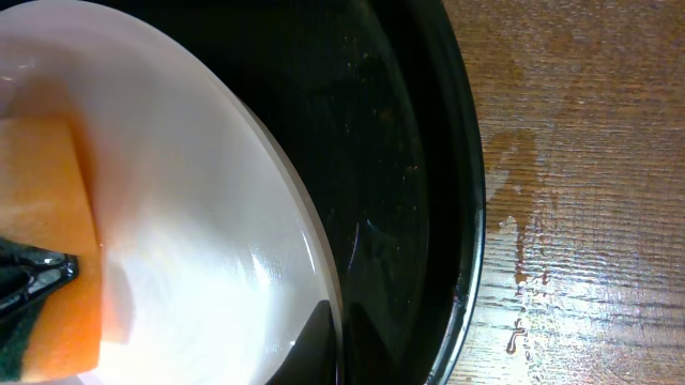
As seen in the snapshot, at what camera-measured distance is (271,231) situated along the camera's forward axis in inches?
4.91

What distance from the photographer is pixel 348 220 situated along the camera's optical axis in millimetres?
147

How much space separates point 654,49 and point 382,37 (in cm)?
9.4

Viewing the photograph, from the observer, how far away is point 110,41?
0.120 metres

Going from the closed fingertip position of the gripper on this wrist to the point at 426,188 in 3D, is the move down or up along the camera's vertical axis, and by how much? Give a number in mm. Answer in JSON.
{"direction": "up", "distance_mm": 36}

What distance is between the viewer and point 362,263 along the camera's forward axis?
15.1 cm

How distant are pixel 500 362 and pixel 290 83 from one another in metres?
0.154

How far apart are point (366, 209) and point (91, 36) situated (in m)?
0.119

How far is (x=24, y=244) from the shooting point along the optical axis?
12.6cm

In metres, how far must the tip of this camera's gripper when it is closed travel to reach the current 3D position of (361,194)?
0.059

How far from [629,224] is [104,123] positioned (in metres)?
0.208

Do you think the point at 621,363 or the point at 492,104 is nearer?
the point at 492,104

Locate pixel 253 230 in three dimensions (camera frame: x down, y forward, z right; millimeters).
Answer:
(14, 126, -31)

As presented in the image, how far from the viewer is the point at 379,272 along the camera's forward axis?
150 mm

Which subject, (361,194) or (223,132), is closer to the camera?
(223,132)

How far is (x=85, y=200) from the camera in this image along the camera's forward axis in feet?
0.445

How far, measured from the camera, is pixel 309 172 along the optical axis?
5.66 inches

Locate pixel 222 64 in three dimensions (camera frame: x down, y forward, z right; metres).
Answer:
(-0.050, 0.136, -0.046)

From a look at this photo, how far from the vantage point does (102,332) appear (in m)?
0.143

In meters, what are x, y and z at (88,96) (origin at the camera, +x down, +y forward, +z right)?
(-0.036, 0.129, -0.094)

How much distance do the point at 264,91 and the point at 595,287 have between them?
159 millimetres

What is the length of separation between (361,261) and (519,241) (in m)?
0.066

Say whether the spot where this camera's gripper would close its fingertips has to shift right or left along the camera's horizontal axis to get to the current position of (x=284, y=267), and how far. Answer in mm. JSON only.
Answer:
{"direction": "left", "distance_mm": 20}

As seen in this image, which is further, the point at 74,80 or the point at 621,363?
the point at 621,363

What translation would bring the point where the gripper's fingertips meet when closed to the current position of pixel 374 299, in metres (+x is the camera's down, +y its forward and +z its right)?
(0.014, 0.060, 0.016)
